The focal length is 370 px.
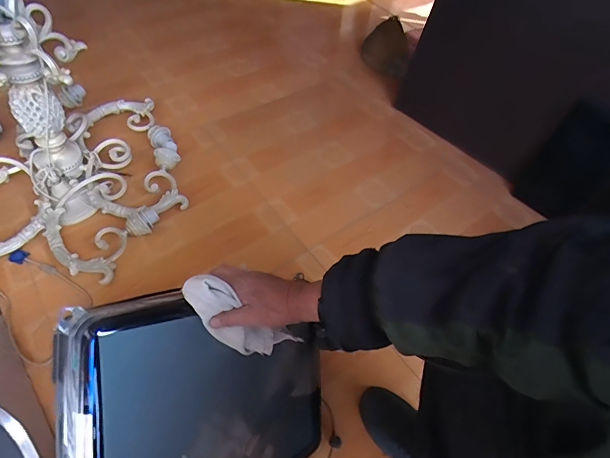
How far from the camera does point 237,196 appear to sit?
1.10 metres

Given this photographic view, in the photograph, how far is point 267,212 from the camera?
1.07m

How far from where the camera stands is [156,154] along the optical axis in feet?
3.46

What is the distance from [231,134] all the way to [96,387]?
959 millimetres

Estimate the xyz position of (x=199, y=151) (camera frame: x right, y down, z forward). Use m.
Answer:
(-0.353, -0.258, 1.234)

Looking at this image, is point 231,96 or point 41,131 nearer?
point 41,131

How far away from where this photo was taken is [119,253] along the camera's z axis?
936 millimetres

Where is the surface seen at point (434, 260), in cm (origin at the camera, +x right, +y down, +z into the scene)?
(12.2, 3.0, 34.6)

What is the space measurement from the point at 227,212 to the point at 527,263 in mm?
879

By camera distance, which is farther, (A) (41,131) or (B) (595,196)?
(B) (595,196)

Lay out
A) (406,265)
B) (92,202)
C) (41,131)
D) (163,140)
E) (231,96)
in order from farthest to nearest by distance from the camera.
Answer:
(231,96) > (163,140) > (92,202) > (41,131) > (406,265)

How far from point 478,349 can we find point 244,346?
12.17 inches

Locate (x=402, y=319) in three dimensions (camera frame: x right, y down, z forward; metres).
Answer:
(0.097, 0.090, 0.365)

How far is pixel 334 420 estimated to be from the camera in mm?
747

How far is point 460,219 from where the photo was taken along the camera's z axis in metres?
1.14

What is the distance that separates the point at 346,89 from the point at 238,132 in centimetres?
49.4

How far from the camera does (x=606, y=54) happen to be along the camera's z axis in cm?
66.7

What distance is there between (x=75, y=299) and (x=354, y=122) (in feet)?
3.34

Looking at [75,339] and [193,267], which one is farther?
[193,267]

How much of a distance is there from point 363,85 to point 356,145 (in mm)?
334

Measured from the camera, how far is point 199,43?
164.9 centimetres

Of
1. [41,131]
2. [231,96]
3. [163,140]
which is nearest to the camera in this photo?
[41,131]

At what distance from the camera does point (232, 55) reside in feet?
5.23
